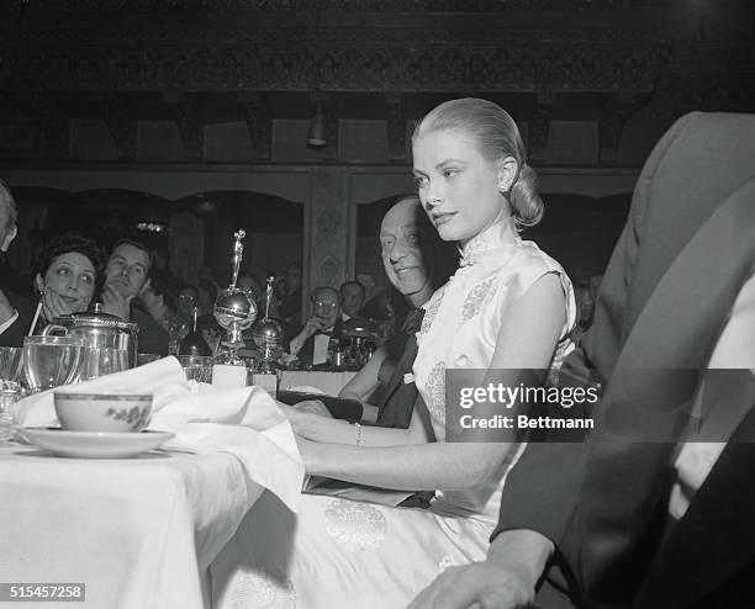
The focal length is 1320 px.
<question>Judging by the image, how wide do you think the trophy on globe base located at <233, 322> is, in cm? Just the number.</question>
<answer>7.1</answer>
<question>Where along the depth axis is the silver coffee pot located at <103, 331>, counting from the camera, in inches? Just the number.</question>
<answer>79.9</answer>
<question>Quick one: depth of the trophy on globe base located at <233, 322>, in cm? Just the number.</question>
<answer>249.0</answer>
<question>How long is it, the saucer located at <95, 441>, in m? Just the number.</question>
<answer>0.148</answer>
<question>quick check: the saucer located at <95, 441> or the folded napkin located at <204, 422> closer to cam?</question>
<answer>saucer</answer>
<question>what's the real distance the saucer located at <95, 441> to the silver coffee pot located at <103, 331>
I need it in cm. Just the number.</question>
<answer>78.1</answer>
